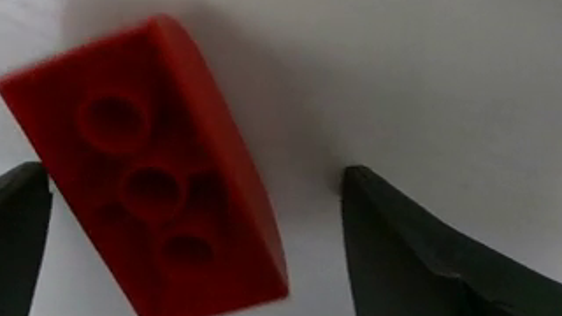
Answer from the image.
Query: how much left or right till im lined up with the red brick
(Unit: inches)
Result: Left 0.3 inches.
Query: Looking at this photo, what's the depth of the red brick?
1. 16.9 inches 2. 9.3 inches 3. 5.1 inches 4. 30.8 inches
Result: 3. 5.1 inches
